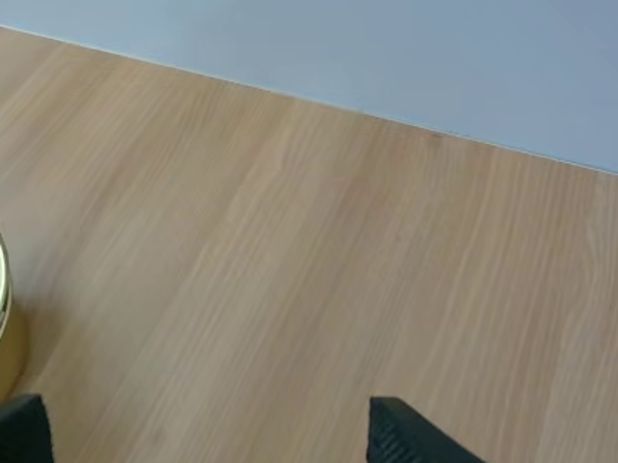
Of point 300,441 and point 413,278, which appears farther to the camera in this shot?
point 413,278

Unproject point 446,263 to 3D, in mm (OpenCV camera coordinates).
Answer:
(102, 24, 435)

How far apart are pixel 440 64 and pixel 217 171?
0.200 m

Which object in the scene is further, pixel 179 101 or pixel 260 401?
pixel 179 101

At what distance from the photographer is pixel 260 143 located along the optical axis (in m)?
0.515

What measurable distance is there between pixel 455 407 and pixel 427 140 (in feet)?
0.771

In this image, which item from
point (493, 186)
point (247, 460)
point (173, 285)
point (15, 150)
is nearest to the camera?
point (247, 460)

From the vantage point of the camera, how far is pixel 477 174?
0.482 m

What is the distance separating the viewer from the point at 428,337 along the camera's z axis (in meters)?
0.402

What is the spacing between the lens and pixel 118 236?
0.463m

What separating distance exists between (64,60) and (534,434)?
0.556 meters

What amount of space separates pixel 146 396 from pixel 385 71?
1.037ft

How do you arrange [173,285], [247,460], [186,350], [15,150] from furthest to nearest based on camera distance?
[15,150]
[173,285]
[186,350]
[247,460]

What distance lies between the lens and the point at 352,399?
14.89 inches

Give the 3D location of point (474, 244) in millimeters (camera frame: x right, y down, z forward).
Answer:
(125, 10, 444)

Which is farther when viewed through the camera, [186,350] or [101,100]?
[101,100]

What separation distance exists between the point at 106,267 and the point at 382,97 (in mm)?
272

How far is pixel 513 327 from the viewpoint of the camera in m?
0.403

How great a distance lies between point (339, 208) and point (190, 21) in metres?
0.221

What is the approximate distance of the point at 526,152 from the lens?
0.492m

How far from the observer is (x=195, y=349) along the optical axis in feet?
1.323

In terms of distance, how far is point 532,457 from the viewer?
0.353m

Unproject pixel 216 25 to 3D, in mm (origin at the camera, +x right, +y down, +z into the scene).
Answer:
(-83, -182, 514)
